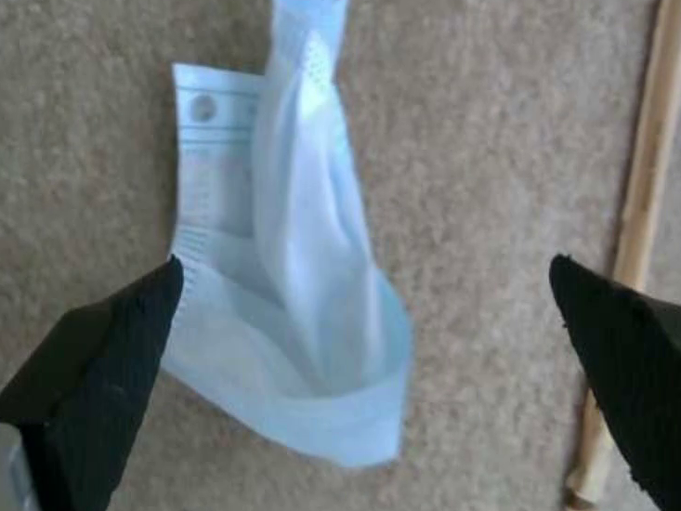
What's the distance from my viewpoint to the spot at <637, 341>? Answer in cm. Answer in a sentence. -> The spot at <637, 341> has a depth from the camera of 9.3 centimetres.
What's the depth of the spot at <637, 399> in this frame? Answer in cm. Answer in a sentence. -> The range from the camera to the spot at <637, 399> is 9.3 centimetres.
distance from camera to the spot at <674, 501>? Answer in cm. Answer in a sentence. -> The image puts the spot at <674, 501> at a depth of 8.4 centimetres.
